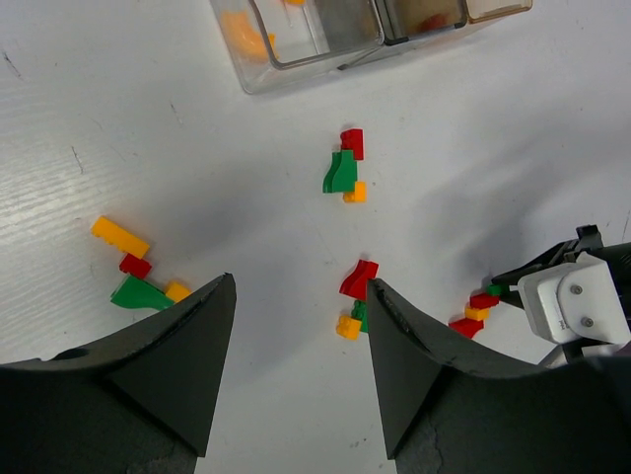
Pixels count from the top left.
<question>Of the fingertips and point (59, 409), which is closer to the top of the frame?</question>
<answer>the fingertips</answer>
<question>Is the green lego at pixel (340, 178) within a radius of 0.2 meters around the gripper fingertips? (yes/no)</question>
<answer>yes</answer>
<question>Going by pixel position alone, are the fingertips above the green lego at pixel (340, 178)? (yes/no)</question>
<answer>no</answer>
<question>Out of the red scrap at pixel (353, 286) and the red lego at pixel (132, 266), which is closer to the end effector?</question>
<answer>the red lego</answer>
